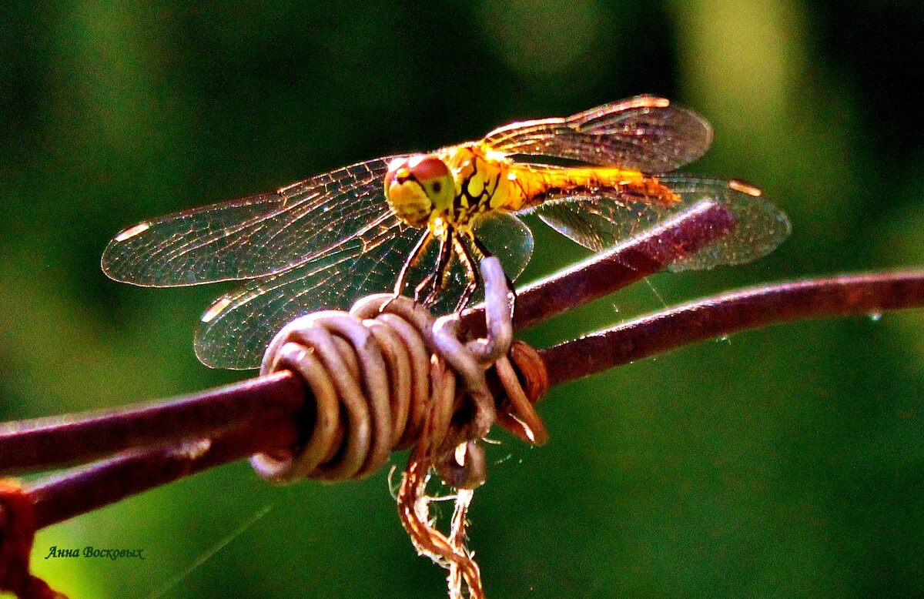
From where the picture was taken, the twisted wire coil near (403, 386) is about 12.2 centimetres away.
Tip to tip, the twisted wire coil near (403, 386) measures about 2.5 centimetres.
